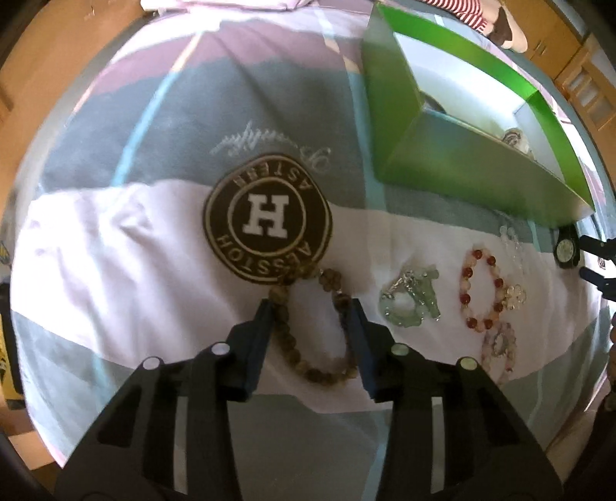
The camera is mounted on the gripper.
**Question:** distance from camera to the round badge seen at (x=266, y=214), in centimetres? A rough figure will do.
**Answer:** 14 centimetres

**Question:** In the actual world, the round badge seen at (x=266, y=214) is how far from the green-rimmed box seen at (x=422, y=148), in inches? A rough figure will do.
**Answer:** 4 inches

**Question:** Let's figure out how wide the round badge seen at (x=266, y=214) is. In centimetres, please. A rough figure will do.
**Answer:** 7 centimetres

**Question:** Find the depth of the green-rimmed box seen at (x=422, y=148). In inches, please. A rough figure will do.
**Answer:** 4 inches

